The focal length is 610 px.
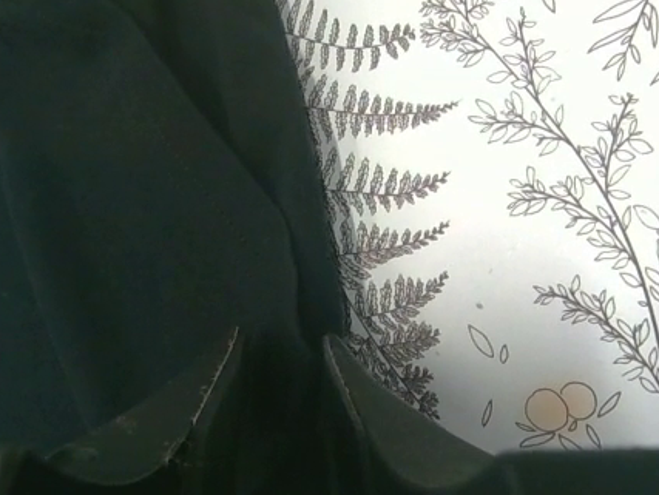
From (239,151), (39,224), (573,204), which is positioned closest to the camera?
(573,204)

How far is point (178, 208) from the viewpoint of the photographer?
0.169 m

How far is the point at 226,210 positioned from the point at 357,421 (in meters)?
0.089

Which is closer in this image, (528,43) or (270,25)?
(528,43)

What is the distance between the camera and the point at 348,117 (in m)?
0.170

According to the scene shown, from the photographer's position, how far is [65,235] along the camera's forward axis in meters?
0.186

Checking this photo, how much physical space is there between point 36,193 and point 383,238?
0.114 metres

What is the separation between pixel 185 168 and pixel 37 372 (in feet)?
0.366

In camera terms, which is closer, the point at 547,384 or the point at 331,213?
the point at 547,384

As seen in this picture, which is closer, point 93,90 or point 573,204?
point 573,204

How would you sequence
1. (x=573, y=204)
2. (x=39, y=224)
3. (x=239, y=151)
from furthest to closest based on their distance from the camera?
(x=39, y=224) → (x=239, y=151) → (x=573, y=204)

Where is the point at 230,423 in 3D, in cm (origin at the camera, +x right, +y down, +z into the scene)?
(-2.0, 3.6, 12.0)

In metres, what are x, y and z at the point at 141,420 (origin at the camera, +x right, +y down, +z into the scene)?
(-0.028, 0.025, 0.086)

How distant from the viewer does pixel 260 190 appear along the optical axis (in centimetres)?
16.2

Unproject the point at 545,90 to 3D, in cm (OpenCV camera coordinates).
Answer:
(5.0, -3.7, 14.6)

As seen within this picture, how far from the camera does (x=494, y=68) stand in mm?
152

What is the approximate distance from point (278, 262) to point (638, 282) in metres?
0.084

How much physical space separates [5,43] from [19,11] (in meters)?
0.016

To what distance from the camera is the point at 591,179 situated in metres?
0.142

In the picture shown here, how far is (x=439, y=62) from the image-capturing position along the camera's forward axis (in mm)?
158

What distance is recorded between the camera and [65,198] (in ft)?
0.619

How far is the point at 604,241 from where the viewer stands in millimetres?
141

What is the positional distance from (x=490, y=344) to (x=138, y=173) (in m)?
0.109
